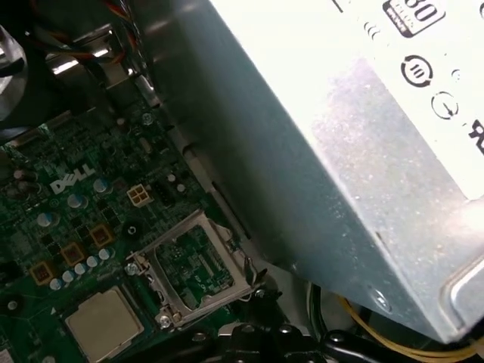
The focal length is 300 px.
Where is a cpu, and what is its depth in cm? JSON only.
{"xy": [102, 324], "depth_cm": 16.5}
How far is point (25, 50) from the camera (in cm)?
10.5
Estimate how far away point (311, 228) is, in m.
0.076
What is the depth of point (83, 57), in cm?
15.2
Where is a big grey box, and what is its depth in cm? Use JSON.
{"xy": [340, 151], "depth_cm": 5.2}
